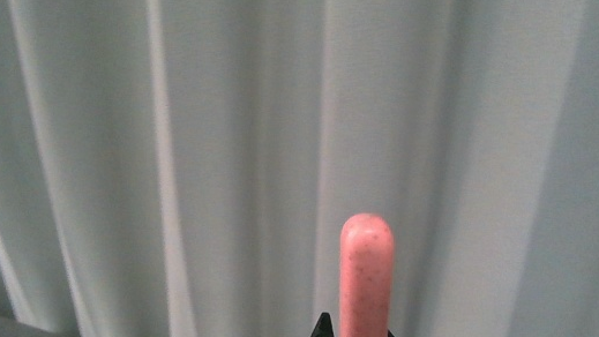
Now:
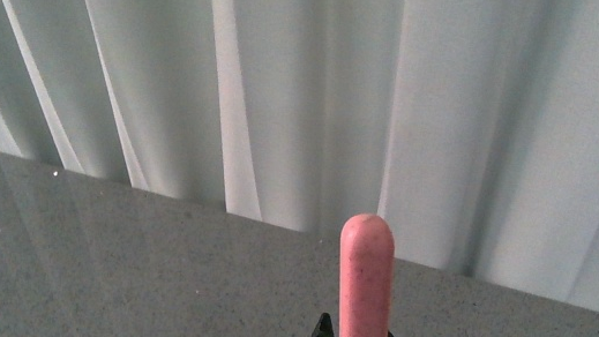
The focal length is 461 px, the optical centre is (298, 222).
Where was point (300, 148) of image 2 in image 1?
[239, 320]
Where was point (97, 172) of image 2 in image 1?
[50, 324]
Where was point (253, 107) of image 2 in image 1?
[195, 289]
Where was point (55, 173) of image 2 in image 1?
[8, 327]
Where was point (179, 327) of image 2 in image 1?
out of view
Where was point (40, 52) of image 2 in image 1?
[4, 227]
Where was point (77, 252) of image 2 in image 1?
out of view
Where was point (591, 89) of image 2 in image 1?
[469, 298]
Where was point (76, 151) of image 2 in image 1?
[31, 309]
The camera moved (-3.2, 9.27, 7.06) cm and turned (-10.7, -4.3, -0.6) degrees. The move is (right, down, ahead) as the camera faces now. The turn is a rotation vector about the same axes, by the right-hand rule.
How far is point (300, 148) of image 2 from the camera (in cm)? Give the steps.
Match in image 1: (239, 320)
Lens distortion: small
With the camera's turn undone = (239, 320) rotated by (10.7, 4.3, 0.6) degrees = (274, 232)
Parallax in y = 232 − 148 = 84 px
Pixels from centre = 232 − 222 = 10 px
Depth = (focal length × move down − pixels from centre × move ahead) / parallax = (461 × 9.27 − 10 × 7.06) / 84 = (4273.47 − 70.6) / 84 = 4202.87 / 84 = 50.0 cm
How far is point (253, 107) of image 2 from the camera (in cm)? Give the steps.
Match in image 1: (195, 289)
Lens distortion: small
With the camera's turn undone = (195, 289) rotated by (10.7, 4.3, 0.6) degrees = (231, 201)
Parallax in y = 201 − 107 = 94 px
Pixels from centre = 201 − 222 = -21 px
Depth = (focal length × move down − pixels from centre × move ahead) / parallax = (461 × 9.27 − (-21) × 7.06) / 94 = (4273.47 − (-148.26)) / 94 = 4421.73 / 94 = 47.0 cm
